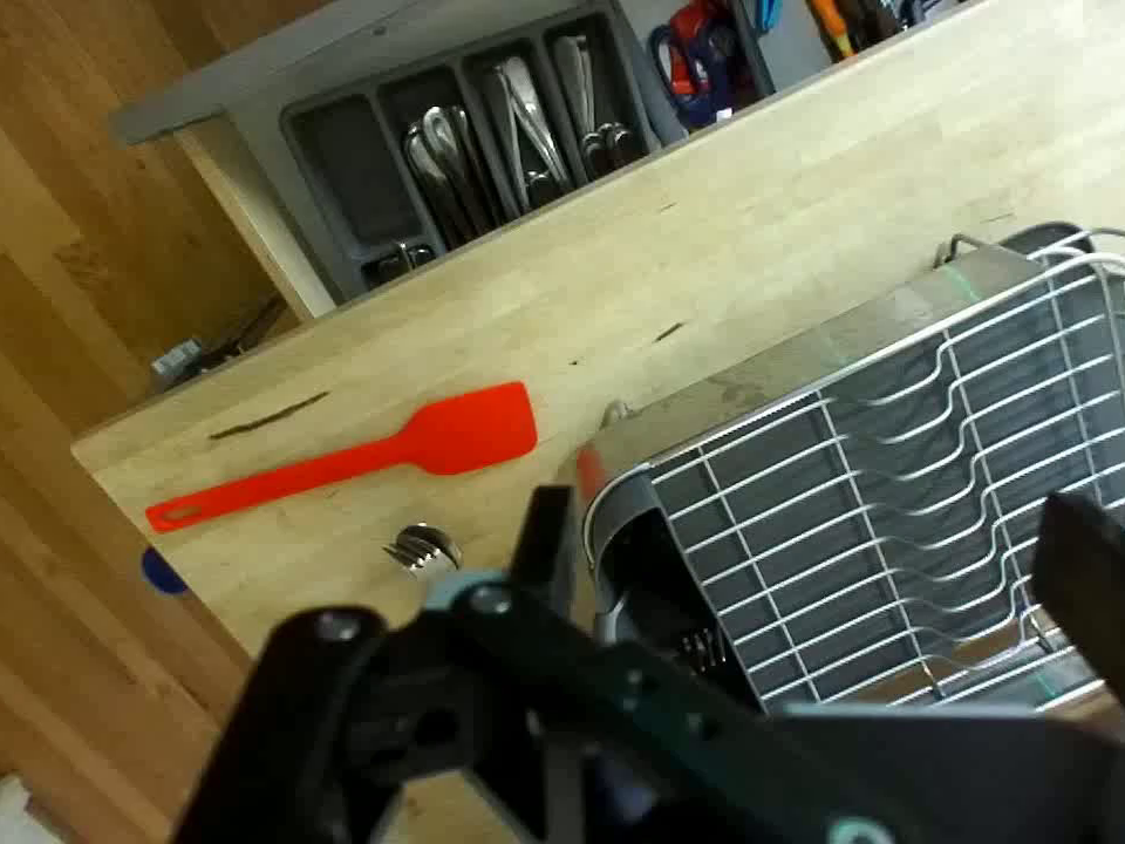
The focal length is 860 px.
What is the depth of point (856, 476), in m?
0.586
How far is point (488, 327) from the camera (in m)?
0.555
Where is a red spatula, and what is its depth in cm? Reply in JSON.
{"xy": [475, 428], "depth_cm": 57.5}
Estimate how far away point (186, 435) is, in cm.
55.3
